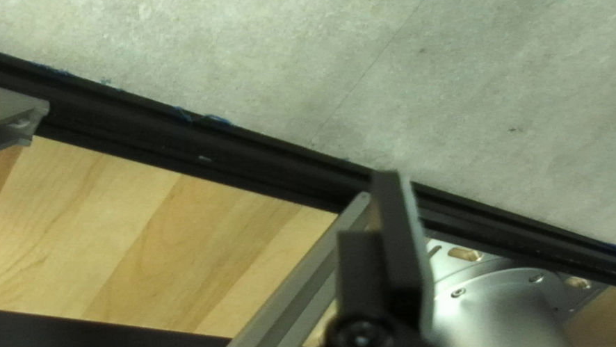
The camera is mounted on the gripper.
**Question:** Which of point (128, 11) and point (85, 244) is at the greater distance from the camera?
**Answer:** Point (85, 244)

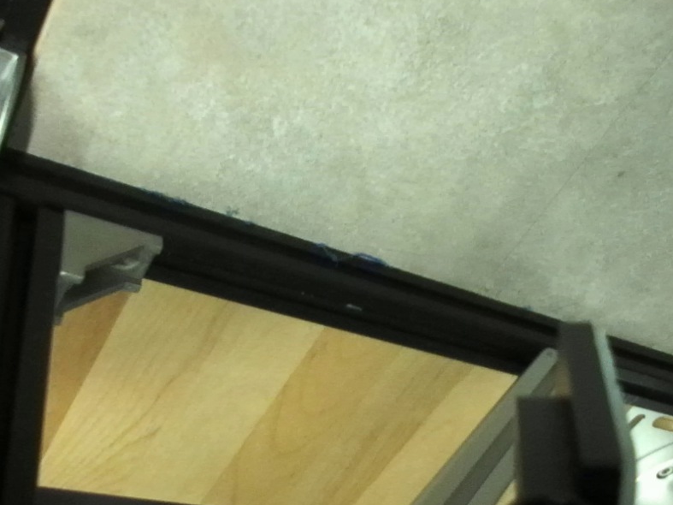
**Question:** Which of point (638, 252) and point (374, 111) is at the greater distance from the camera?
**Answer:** Point (638, 252)

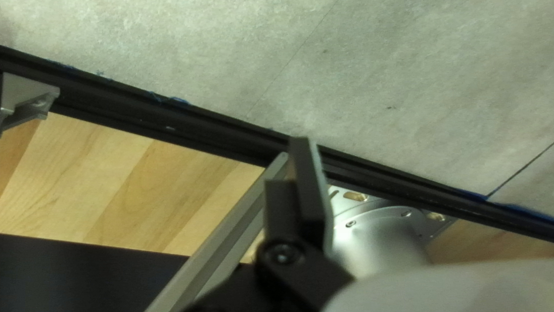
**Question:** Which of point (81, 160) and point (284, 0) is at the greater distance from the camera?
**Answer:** Point (81, 160)

